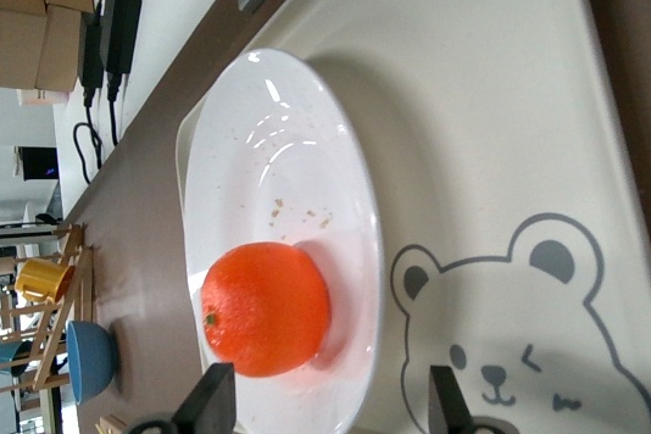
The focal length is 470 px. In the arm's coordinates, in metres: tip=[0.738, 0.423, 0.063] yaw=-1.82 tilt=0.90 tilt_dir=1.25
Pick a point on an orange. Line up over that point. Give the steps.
Orange: at (266, 299)
Where the gripper would land: (458, 345)
Gap right in the picture: about -0.085 m
Gap up in the picture: about 0.013 m
Picture right, in the arm's axes = (cos(yaw), sin(yaw)) = (cos(-1.82), sin(-1.82)) = (-0.247, -0.969)
Picture up, in the arm's axes = (-sin(yaw), cos(yaw)) = (0.969, -0.247)
Move = gap right * picture right + gap up * picture up = -0.085 * (-0.247, -0.969) + 0.013 * (0.969, -0.247) = (0.034, 0.079) m
New position = tip + move = (0.738, 0.423) + (0.034, 0.079) = (0.772, 0.502) m
Length of the move = sqrt(0.034^2 + 0.079^2) = 0.086 m
Lined up before moving (within 0.02 m)? 0.086 >= 0.02, so no
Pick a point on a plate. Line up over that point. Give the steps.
Plate: at (277, 173)
Where the gripper would land: (458, 345)
Gap right in the picture: about -0.154 m
Gap up in the picture: about 0.079 m
Picture right, in the arm's axes = (cos(yaw), sin(yaw)) = (cos(-1.82), sin(-1.82)) = (-0.247, -0.969)
Picture up, in the arm's axes = (-sin(yaw), cos(yaw)) = (0.969, -0.247)
Move = gap right * picture right + gap up * picture up = -0.154 * (-0.247, -0.969) + 0.079 * (0.969, -0.247) = (0.115, 0.130) m
New position = tip + move = (0.738, 0.423) + (0.115, 0.130) = (0.853, 0.553) m
Length of the move = sqrt(0.115^2 + 0.130^2) = 0.174 m
Lined up before moving (within 0.02 m)? 0.174 >= 0.02, so no
